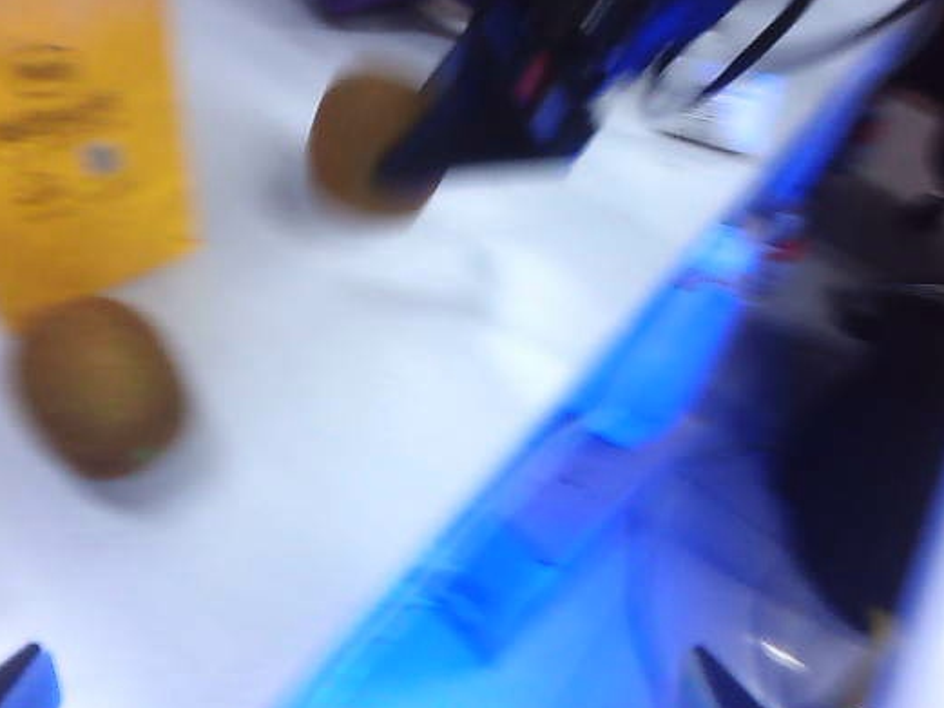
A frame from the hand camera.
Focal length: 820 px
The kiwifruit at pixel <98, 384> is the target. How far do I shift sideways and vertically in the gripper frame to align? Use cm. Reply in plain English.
The alignment correction needed for the kiwifruit at pixel <98, 384> in the gripper frame is 11 cm to the left and 8 cm down.
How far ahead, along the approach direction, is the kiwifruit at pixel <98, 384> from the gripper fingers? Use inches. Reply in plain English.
The axial distance from the jaws to the kiwifruit at pixel <98, 384> is 7 in.
